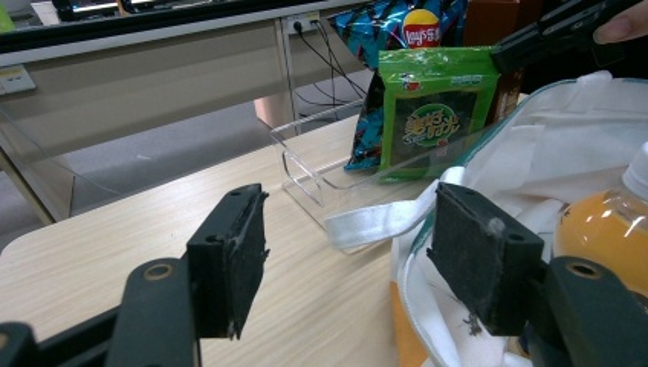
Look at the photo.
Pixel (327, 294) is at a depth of 28.8 cm.
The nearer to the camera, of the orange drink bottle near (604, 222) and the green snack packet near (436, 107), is the orange drink bottle.
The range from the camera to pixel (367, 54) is 35.3 cm.
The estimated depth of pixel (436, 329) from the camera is 14.5 cm.
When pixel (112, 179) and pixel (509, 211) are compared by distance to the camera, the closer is pixel (509, 211).
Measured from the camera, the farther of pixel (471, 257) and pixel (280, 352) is pixel (280, 352).
